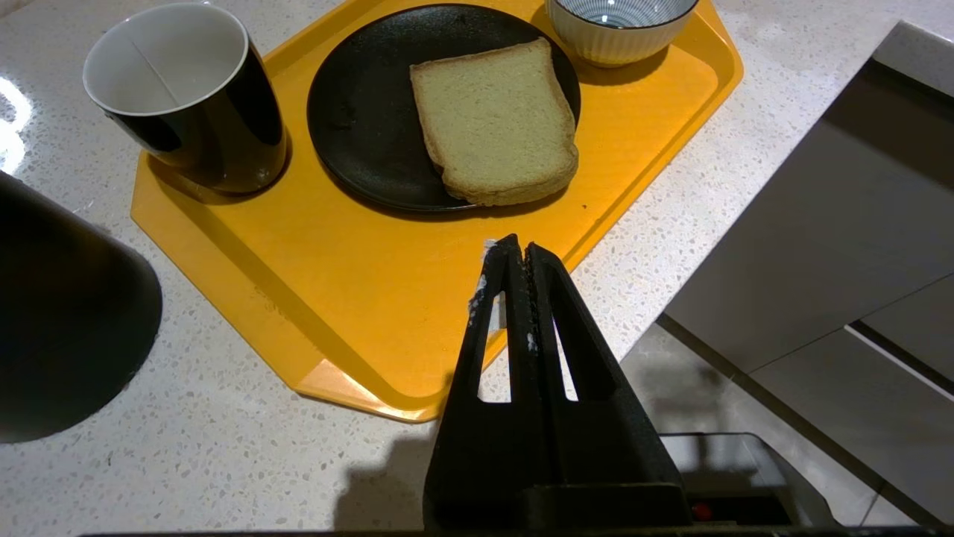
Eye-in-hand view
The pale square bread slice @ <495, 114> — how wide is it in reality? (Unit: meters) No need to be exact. ~0.10 m.
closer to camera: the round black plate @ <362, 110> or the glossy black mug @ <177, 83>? The glossy black mug.
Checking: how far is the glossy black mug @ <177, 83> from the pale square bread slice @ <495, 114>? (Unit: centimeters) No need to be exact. ~21 cm.
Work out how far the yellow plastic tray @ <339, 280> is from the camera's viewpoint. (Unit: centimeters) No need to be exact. ~32 cm.
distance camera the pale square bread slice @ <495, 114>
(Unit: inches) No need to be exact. ~14 in.
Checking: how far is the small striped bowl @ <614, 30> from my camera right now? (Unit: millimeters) ~334 mm.
